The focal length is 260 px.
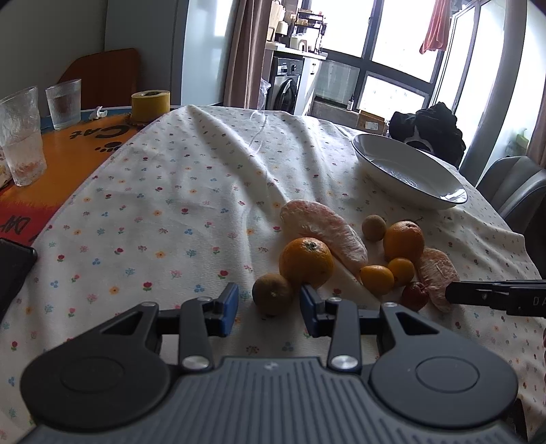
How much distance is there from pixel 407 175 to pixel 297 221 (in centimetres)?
28.3

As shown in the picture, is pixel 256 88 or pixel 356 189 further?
pixel 256 88

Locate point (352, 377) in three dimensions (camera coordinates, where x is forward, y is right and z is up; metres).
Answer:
(0.052, 0.020, -0.037)

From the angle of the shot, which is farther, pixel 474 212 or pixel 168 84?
pixel 168 84

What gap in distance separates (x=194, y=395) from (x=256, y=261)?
5.92 inches

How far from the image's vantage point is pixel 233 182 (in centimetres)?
27.4

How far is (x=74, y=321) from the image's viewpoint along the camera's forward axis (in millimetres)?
124

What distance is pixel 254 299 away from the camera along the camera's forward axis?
156mm

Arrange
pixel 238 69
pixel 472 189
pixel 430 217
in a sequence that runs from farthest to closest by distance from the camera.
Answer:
pixel 238 69 > pixel 472 189 > pixel 430 217

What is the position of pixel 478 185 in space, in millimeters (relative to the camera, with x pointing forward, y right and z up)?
(1003, 1120, 227)

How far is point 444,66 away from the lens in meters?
1.691

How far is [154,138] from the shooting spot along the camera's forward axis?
33.1 centimetres

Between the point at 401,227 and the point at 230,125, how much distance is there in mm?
338

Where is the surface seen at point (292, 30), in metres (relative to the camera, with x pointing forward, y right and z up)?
(2.155, 0.249, 2.160)

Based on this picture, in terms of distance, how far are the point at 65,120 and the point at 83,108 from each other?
568 millimetres

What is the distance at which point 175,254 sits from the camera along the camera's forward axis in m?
0.188

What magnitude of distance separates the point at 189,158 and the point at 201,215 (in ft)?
0.391

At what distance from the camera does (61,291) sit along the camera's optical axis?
136 millimetres

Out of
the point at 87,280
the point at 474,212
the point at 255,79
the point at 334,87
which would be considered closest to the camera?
the point at 87,280

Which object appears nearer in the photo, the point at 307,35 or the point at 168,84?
the point at 168,84

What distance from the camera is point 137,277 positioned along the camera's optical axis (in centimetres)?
16.4

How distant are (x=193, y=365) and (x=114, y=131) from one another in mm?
452

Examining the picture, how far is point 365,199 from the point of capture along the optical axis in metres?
0.290
